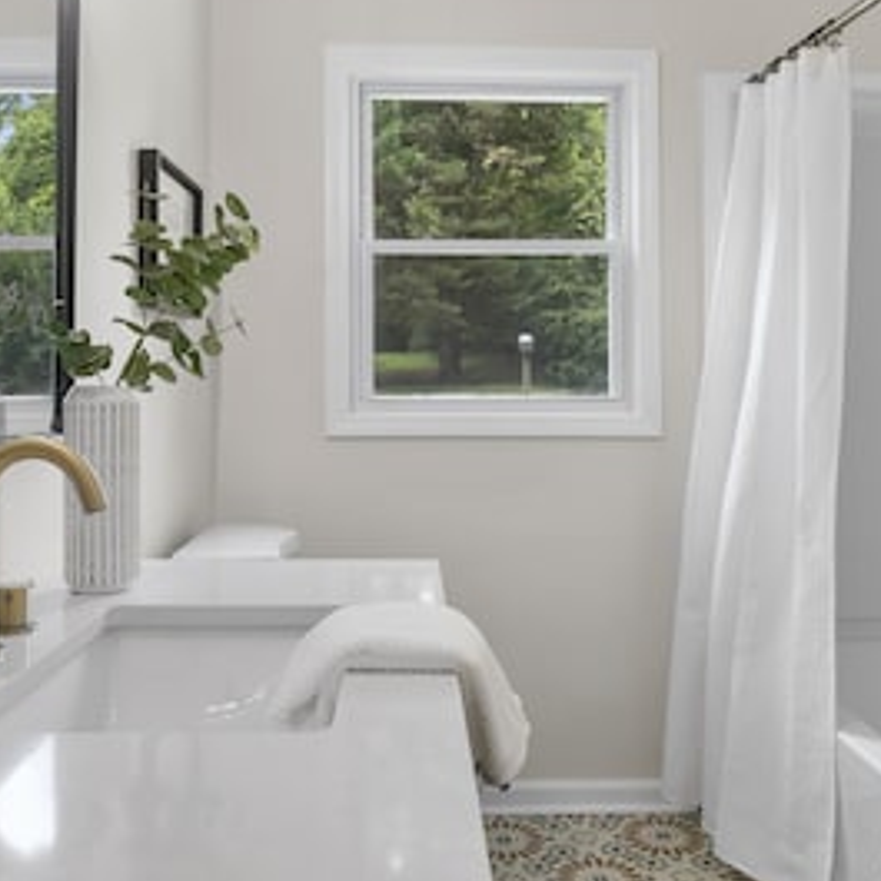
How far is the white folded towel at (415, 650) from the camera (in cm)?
102.1
